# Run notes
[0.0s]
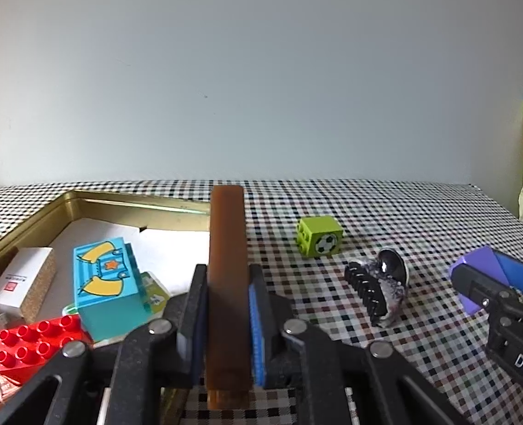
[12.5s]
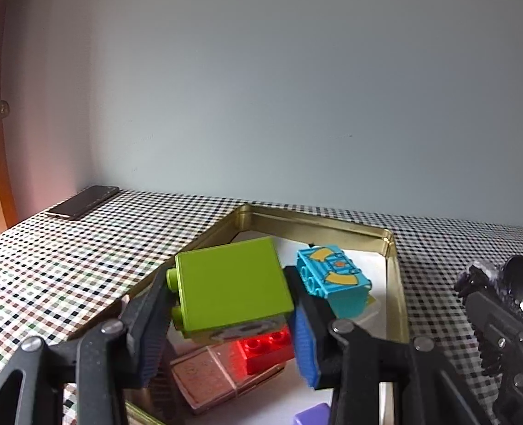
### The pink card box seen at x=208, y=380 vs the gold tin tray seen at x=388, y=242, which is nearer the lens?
the pink card box

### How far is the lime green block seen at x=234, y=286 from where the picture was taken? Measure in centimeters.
10.9 centimeters

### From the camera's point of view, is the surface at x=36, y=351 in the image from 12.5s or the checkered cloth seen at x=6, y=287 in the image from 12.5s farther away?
the checkered cloth seen at x=6, y=287 in the image from 12.5s

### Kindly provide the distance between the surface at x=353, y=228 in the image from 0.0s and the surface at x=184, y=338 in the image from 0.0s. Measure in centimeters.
33.7 centimeters

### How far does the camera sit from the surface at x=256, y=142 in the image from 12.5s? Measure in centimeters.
48.3 centimeters

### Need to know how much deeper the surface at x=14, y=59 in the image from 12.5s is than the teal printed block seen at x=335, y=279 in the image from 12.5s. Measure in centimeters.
24.3 centimeters

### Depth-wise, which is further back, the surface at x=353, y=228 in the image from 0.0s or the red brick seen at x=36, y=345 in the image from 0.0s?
the surface at x=353, y=228 in the image from 0.0s

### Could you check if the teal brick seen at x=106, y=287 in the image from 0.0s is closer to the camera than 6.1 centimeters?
no

